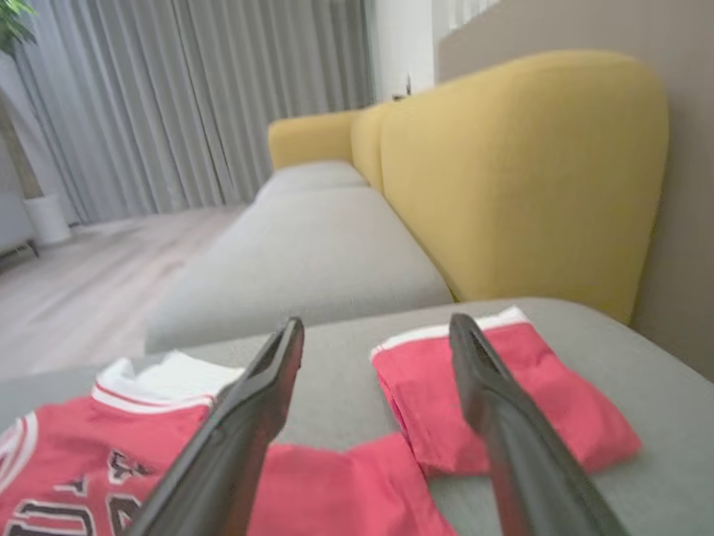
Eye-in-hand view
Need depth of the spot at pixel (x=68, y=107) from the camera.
The camera is 320.2 centimetres from the spot at pixel (x=68, y=107).

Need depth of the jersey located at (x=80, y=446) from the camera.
The camera is 29.6 centimetres from the jersey located at (x=80, y=446).

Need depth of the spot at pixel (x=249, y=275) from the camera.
The camera is 71.5 centimetres from the spot at pixel (x=249, y=275).

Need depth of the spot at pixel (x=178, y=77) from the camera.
The camera is 322.4 centimetres from the spot at pixel (x=178, y=77).

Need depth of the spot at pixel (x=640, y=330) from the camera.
The camera is 66.7 centimetres from the spot at pixel (x=640, y=330).

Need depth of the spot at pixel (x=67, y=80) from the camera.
The camera is 314.3 centimetres from the spot at pixel (x=67, y=80).

